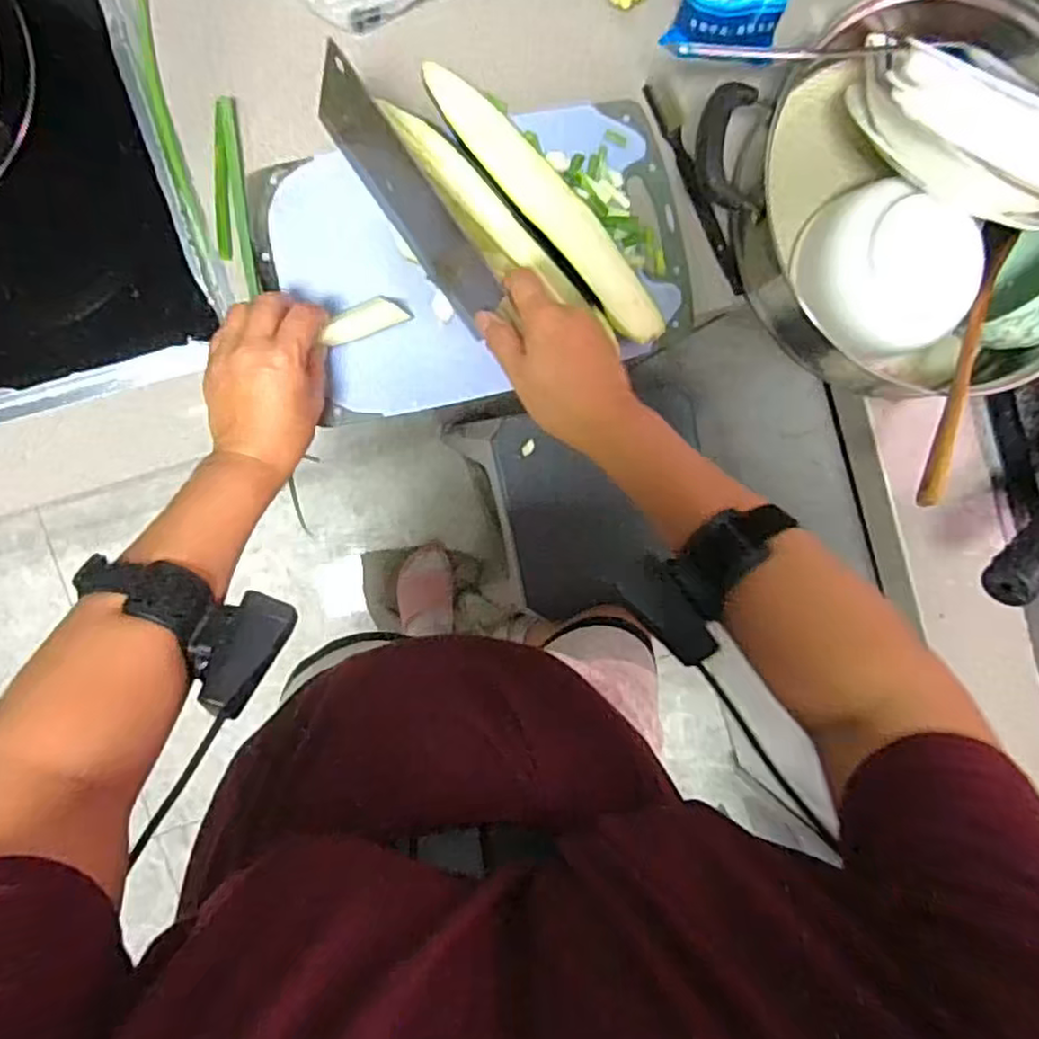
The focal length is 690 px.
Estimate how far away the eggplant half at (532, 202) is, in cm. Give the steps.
Opposite edges: (429, 61), (659, 339)
Real size ≈ 29.1 cm
Size in pixels = √((659 − 429)² + (339 − 61)²) = 361 px
Depth = focal length × real size ÷ size in pixels = 690 × 29.1 ÷ 361 = 55.6 cm
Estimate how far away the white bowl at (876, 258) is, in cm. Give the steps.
Opposite edges: (790, 270), (983, 270)
Real size ≈ 16.1 cm
Size in pixels = 983 − 790 = 193 px
Depth = focal length × real size ÷ size in pixels = 690 × 16.1 ÷ 193 = 57.6 cm
